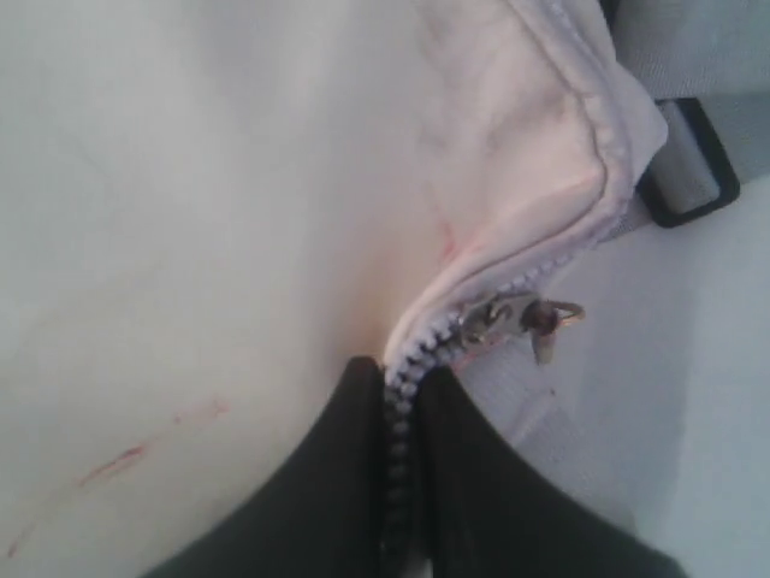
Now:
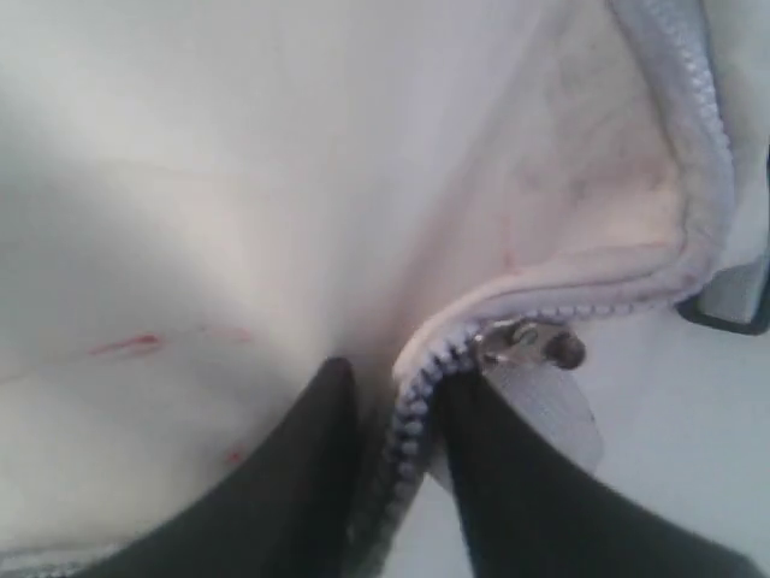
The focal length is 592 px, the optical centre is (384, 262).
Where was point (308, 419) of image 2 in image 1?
on the gripper
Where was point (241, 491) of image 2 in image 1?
on the gripper
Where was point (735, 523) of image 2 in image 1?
out of view
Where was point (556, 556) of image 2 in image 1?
on the gripper
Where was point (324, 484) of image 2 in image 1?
on the gripper
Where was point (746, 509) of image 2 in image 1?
out of view
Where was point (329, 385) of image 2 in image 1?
on the gripper
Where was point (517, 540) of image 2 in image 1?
on the gripper
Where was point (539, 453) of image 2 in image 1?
on the gripper
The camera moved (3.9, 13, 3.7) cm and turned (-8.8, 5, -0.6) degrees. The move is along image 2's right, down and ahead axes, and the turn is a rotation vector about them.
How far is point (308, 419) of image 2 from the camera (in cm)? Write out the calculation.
Match in image 1: it moves with the camera, so can't triangulate
Depth: about 9.4 cm
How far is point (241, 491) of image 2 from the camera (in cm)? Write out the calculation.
Match in image 1: it moves with the camera, so can't triangulate
Depth: about 7.5 cm
